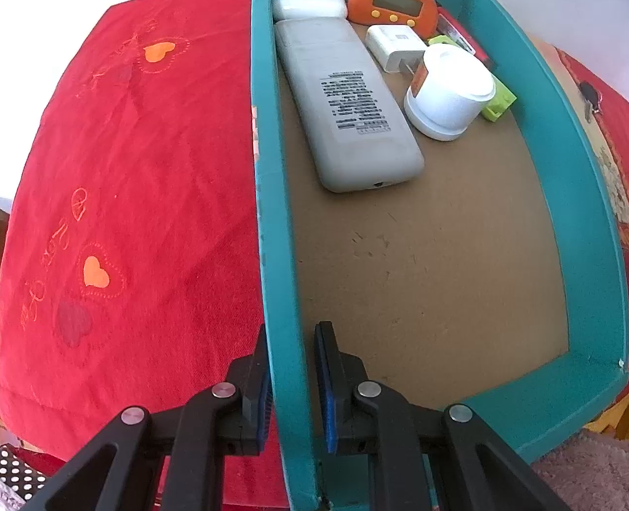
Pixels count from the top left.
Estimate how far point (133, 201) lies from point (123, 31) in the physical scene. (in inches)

Measured point to point, point (123, 31) and point (133, 201) are 7.2in apart.

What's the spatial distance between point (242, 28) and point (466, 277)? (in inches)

The distance from point (242, 28) to point (466, 277) is 8.7in.

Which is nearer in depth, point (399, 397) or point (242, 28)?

Out of point (399, 397) and point (242, 28), closest to the camera is point (399, 397).

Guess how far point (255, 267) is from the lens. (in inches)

As far as I can tell, point (255, 267) is 5.4in from the camera.

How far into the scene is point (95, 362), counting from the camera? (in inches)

The range from the camera to point (95, 362) is 4.7in.

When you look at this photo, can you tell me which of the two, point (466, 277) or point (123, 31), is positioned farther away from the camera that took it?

When point (466, 277) and point (123, 31) are compared by camera distance, the farther is point (123, 31).

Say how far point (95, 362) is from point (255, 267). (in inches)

The direct distance between point (95, 362) and point (255, 267) works out to 4.0in.

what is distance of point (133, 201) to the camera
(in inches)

In camera coordinates, point (133, 201) has a depth of 5.4in.

